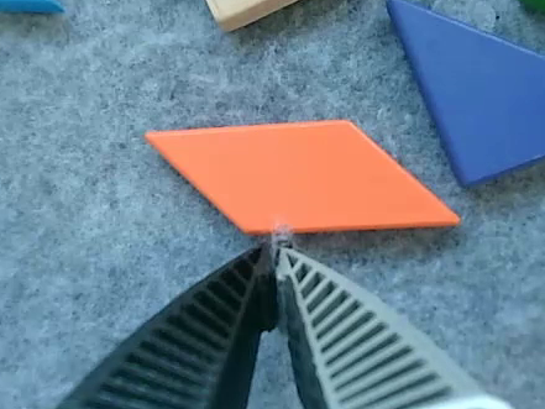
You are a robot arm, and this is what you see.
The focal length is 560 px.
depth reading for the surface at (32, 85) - 0.146 metres.
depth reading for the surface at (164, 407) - 0.083 metres.
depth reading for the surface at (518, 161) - 0.118 metres.
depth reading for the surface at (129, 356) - 0.092 metres.
